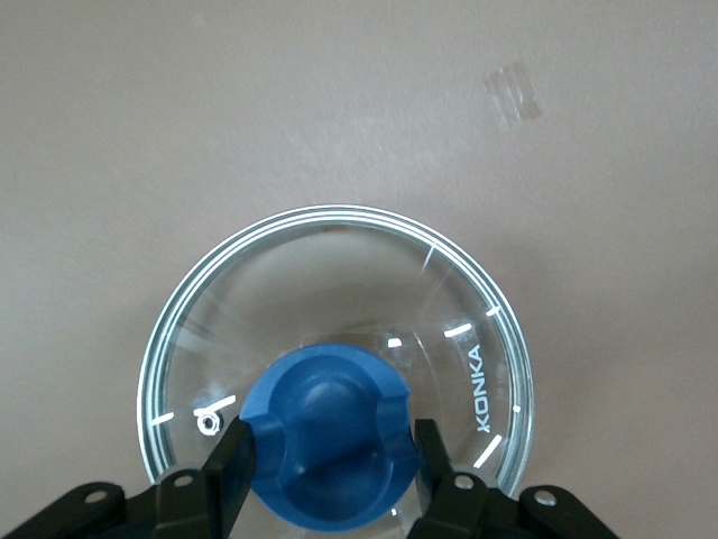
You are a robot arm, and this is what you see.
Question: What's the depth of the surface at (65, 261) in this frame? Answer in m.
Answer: 0.219 m

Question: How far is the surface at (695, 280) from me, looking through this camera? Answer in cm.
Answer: 23.2 cm

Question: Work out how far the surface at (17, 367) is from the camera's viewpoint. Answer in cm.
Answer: 22.4 cm

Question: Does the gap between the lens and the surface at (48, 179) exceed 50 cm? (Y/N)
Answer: N

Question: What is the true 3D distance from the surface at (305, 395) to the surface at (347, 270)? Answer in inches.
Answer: 3.0 in

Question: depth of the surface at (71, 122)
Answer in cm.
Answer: 21.2 cm

